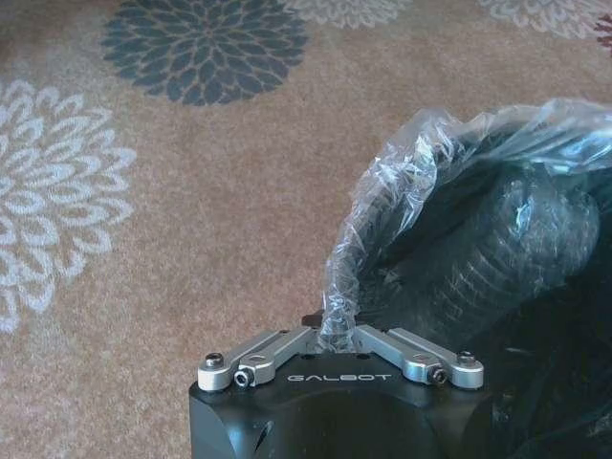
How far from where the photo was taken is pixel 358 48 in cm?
72.7

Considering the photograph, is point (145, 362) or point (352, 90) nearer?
point (145, 362)

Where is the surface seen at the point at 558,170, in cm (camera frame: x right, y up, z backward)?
(13.0, 3.3, -19.3)

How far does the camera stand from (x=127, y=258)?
19.42 inches

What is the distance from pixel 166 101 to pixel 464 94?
0.530m

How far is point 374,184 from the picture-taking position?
0.174 meters

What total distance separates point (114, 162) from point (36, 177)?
106 mm

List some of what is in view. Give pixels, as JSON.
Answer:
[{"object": "clear plastic liner", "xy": [382, 201]}]

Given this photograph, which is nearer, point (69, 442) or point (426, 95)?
point (69, 442)

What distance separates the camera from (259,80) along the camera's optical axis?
2.177ft

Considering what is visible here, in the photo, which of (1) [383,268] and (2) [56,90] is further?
(2) [56,90]

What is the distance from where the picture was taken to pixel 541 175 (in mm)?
198

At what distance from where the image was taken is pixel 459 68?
28.65 inches

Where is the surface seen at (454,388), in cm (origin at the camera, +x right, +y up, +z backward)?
(4.6, -4.8, -11.6)

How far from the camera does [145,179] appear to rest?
1.808 ft

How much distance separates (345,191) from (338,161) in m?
0.058

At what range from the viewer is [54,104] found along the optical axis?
59.9 centimetres

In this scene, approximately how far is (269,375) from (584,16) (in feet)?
3.608
